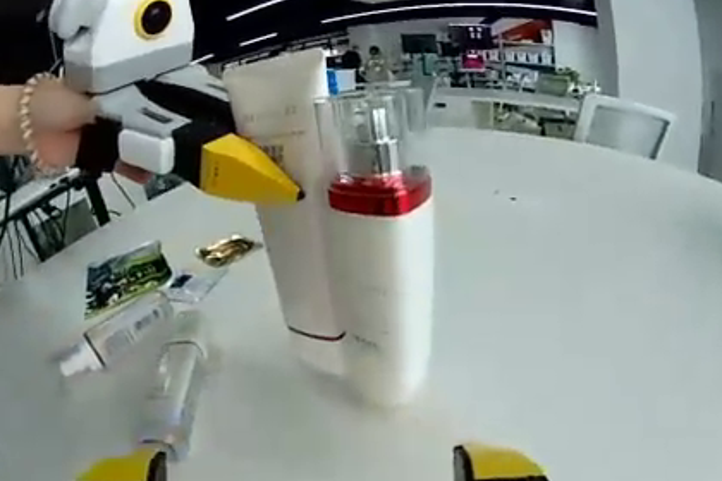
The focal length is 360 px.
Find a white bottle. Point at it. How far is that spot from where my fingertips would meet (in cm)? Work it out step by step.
Where the fingertips would meet: at (339, 440), depth ≈ 12.8 cm
White bottle: at (379, 198), depth ≈ 13.1 cm
Forward = object depth - fingertip depth = 13.1 - 12.8 = 0.3 cm
Right of the fingertips ≈ 1.5 cm
Down from the fingertips ≈ -9.1 cm
Distance = sqrt(forward^2 + right^2 + down^2) = sqrt(0.3^2 + 1.5^2 + (-9.1)^2) = 9.2 cm
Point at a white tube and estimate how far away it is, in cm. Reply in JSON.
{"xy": [272, 91], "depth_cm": 14.7}
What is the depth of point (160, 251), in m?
0.453
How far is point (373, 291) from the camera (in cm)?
15.4
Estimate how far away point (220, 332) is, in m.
0.287
